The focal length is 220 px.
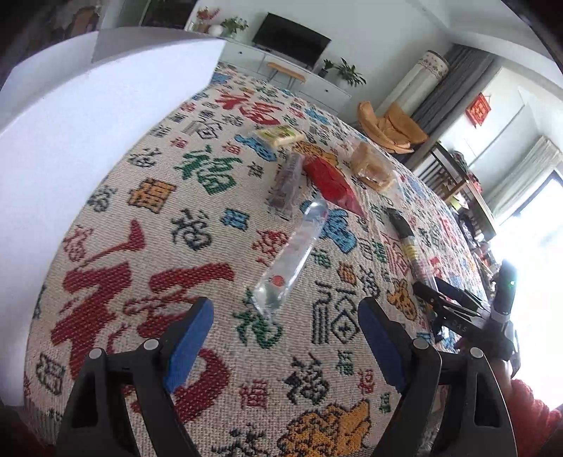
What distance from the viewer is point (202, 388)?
96 millimetres

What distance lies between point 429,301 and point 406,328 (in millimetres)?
55

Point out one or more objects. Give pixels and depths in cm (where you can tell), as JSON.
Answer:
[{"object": "pale yellow-green bar", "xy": [280, 135], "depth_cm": 26.4}, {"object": "red packet", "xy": [333, 185], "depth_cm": 23.2}, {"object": "white board", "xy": [81, 141]}, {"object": "dark snack stick", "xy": [287, 185], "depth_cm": 20.9}, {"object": "long black-capped snack tube", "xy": [405, 239], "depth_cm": 29.3}, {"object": "long clear packet", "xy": [292, 260]}]

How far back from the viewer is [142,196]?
5.59 inches

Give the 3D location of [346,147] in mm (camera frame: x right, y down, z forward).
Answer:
(129, -198, 409)

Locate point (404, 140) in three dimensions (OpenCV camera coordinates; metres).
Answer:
(1.145, -0.980, 1.683)

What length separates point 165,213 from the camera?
5.74 inches

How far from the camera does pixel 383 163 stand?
0.316 meters

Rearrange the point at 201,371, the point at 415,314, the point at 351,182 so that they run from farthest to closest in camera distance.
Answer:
the point at 351,182 → the point at 415,314 → the point at 201,371

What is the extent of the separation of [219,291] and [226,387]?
6.2 cm

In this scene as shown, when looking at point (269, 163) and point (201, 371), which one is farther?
point (269, 163)

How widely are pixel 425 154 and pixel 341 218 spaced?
8.450ft

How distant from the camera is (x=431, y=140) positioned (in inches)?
74.80

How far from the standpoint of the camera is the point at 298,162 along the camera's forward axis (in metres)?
0.243

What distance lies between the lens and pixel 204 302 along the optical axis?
0.100 meters

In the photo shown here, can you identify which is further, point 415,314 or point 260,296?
point 415,314

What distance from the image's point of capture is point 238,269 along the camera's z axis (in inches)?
5.97

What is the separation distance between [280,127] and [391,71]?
2.953 m
